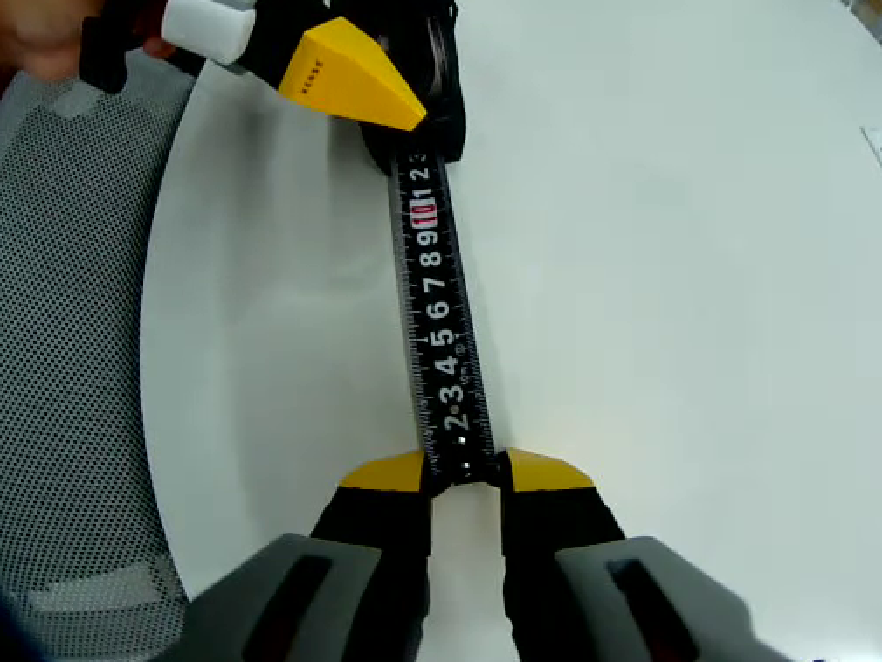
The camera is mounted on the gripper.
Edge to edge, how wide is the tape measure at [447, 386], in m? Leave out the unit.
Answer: 0.023
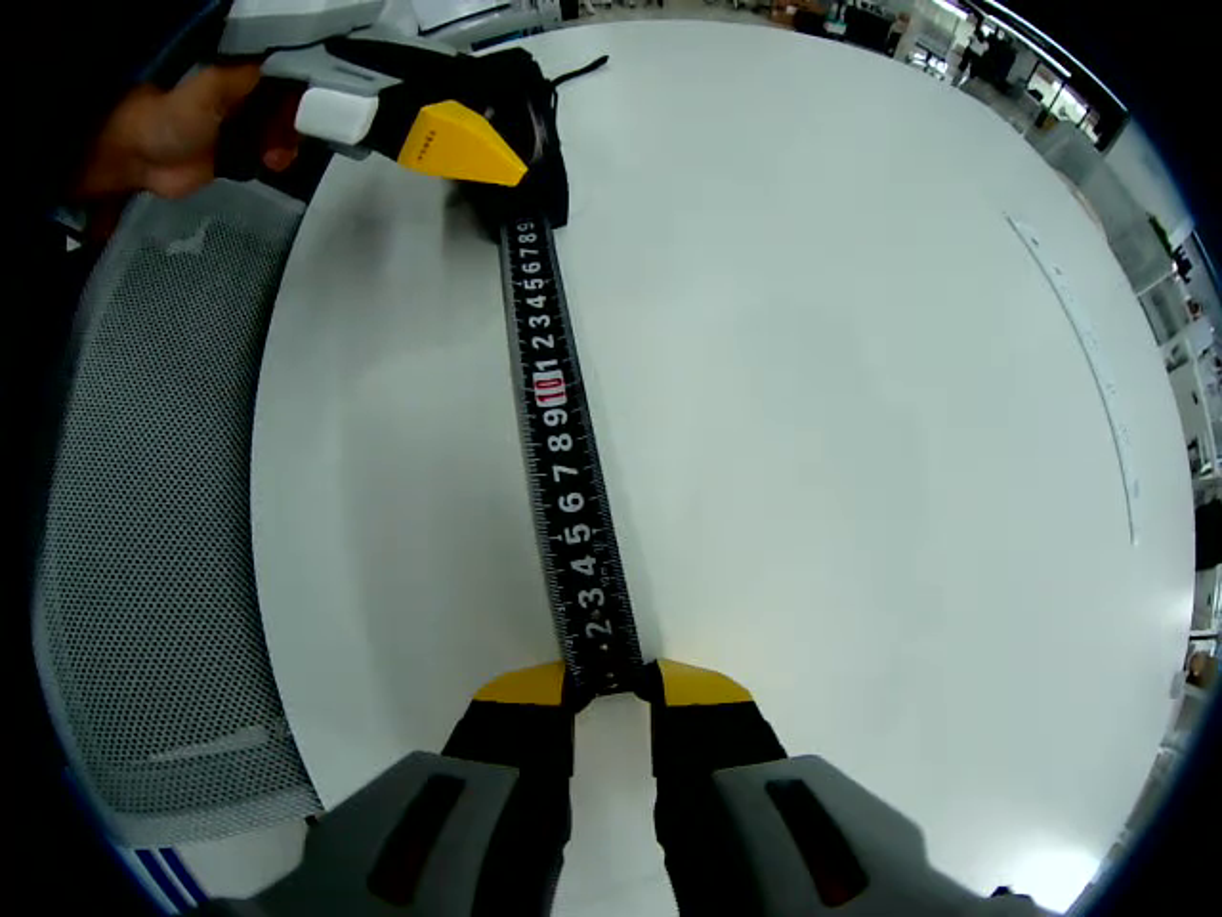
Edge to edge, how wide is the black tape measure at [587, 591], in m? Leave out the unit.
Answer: 0.023
